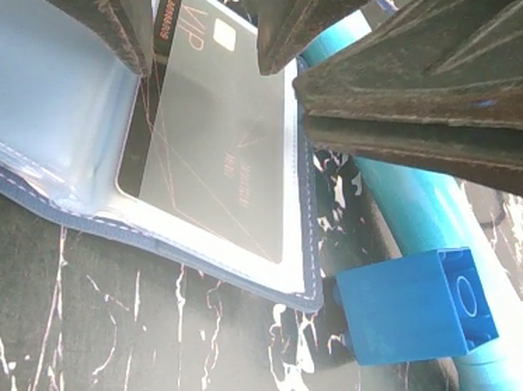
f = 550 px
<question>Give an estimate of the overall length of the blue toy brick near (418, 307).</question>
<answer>1.9 inches</answer>
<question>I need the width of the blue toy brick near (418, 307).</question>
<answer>1.3 inches</answer>
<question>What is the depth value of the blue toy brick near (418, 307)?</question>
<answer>6.9 inches</answer>
